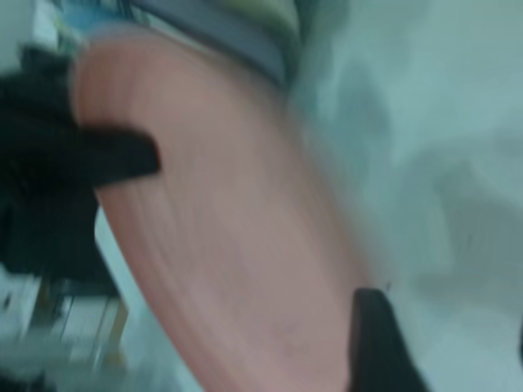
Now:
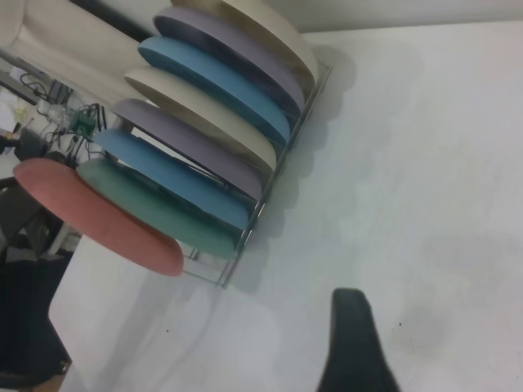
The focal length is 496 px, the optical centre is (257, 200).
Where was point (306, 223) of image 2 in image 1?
[342, 105]
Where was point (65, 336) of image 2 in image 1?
[108, 254]
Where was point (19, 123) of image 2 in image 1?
[60, 37]
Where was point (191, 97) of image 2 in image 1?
out of view
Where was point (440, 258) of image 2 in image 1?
out of view
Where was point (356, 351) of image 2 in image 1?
on the gripper
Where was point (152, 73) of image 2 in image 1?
out of view
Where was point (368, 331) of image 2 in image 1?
on the gripper
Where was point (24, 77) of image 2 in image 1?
out of view
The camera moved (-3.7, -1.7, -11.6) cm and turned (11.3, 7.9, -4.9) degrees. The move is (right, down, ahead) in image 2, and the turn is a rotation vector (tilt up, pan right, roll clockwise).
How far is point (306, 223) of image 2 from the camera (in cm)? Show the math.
Same point in image 1: (342, 105)
Lens distortion: small
Without the rotation = (342, 105) rotated by (-11.3, -7.9, 4.9) degrees = (275, 209)
Disparity in x = 275 − 306 = -31 px
Pixels from centre = 275 − 257 = 18 px
Depth = (focal length × move right − pixels from centre × move ahead) ÷ disparity = (496 × (-3.7) − 18 × (-11.6)) ÷ (-31) = (-1835.2 − (-208.8)) ÷ (-31) = -1626.4 ÷ (-31) = 52.5 cm
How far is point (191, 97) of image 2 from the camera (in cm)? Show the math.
Same point in image 1: out of view, so can't triangulate
Estimated depth ≈ 45.3 cm
